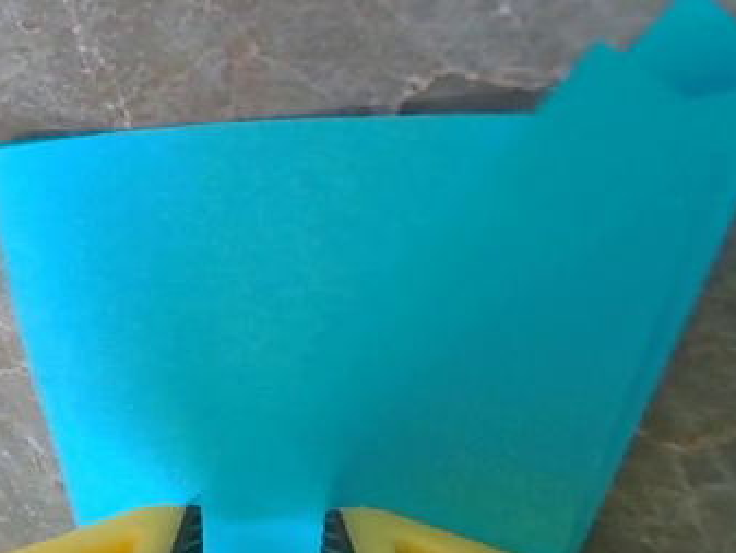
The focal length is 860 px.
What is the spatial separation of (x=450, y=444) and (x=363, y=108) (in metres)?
0.032

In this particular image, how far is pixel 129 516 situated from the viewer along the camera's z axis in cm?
8.4

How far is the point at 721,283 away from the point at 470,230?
0.019 m

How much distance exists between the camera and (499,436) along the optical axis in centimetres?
7.8

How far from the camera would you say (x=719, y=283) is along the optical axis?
6.7cm

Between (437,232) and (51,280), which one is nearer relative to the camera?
(437,232)

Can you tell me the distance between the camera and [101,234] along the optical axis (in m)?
0.092

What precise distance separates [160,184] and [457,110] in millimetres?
32

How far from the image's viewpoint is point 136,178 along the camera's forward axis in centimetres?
8.7

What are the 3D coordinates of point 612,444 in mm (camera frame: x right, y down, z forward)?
(20, 14, 75)

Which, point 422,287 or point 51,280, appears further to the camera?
point 51,280

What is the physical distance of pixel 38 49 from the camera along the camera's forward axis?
0.090m

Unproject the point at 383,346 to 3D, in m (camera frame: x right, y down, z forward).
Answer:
(0.001, 0.006, 0.080)

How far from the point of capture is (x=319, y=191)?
3.03 inches

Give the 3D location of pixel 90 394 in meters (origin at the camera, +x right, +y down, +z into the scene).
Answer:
(-0.034, 0.015, 0.103)

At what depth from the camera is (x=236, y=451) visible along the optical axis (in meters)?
0.095

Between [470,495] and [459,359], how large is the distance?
0.56 inches

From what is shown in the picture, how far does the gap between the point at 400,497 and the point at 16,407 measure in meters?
0.061

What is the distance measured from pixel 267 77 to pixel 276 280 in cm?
1.9

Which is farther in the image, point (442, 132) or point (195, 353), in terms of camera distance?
point (195, 353)

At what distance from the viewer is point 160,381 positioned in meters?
0.096
